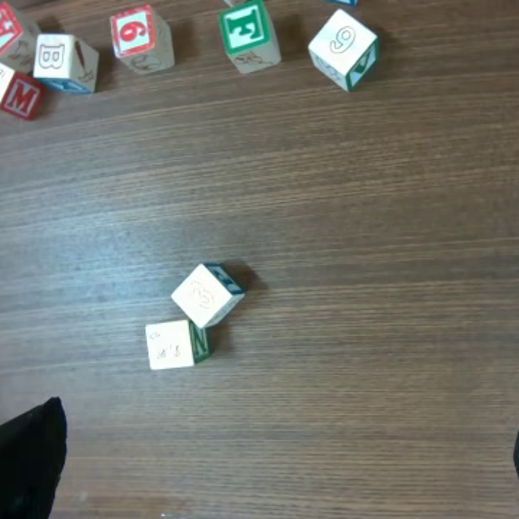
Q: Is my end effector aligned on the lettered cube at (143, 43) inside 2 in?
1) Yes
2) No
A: 2) No
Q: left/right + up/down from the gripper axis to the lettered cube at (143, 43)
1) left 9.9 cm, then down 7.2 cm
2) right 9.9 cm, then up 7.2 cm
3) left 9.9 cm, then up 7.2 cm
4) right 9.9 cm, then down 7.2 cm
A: 3) left 9.9 cm, then up 7.2 cm
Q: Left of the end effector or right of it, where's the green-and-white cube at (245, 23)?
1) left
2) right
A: 1) left
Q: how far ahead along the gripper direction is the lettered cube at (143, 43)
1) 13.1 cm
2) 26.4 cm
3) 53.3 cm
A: 2) 26.4 cm
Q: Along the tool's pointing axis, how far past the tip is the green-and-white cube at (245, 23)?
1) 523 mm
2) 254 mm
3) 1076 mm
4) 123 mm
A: 2) 254 mm
